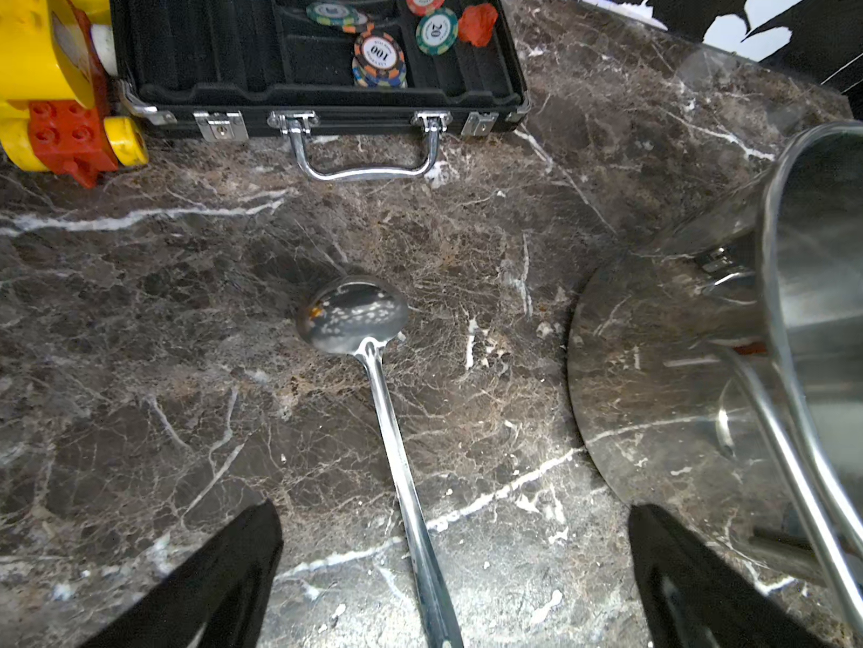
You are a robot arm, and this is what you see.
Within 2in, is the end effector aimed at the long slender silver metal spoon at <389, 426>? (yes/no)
no
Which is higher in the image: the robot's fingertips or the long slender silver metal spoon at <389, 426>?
the long slender silver metal spoon at <389, 426>
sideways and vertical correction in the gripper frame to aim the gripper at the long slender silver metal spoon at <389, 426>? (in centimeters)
4.3cm to the left; 8.8cm down
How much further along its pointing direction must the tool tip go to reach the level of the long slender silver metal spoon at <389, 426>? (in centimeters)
12.7cm
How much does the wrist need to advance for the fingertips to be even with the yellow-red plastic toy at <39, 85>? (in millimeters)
156mm
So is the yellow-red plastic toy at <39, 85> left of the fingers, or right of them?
left
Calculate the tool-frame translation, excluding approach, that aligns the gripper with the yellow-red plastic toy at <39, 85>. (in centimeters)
21.4cm to the left; 10.3cm up
